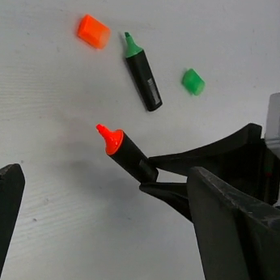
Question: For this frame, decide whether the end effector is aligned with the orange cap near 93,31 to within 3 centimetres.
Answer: No

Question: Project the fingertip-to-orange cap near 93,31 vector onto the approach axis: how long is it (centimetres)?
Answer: About 21.9 centimetres

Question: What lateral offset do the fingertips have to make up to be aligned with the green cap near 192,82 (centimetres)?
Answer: 11.3 centimetres right

